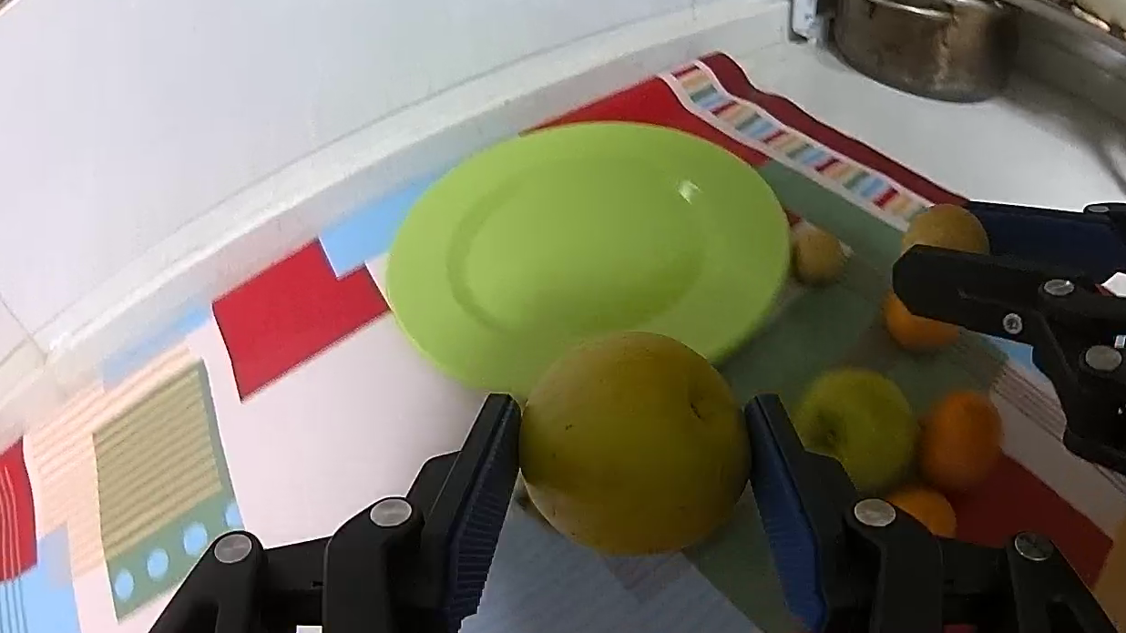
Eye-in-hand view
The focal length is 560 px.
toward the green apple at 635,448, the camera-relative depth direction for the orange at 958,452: closer
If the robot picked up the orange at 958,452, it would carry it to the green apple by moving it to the left in the frame.
